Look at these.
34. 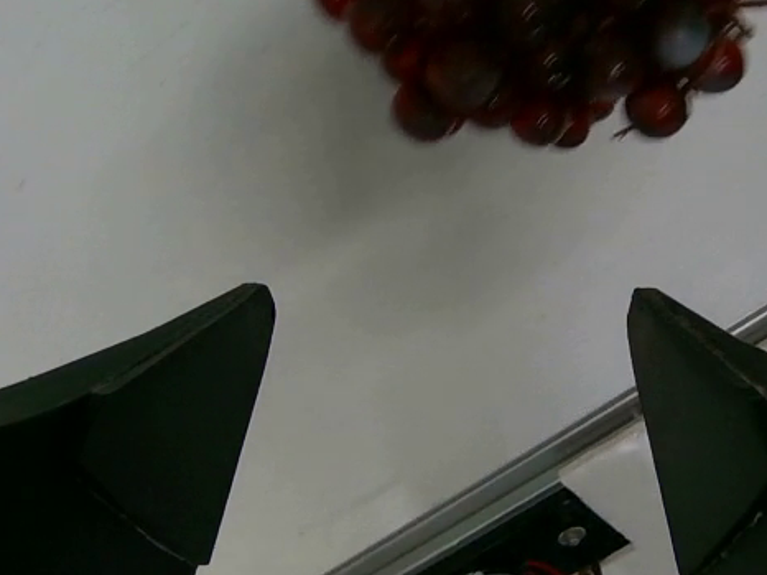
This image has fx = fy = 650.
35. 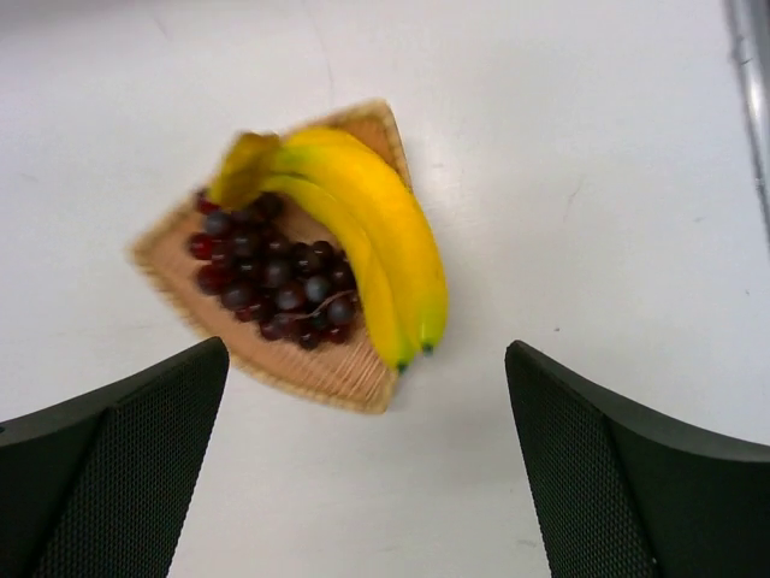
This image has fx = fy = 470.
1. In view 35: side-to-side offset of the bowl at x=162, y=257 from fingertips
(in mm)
left 180 millimetres
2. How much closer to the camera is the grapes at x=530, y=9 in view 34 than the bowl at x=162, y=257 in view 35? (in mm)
210 millimetres
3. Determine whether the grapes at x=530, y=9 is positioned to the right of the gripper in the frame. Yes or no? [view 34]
yes
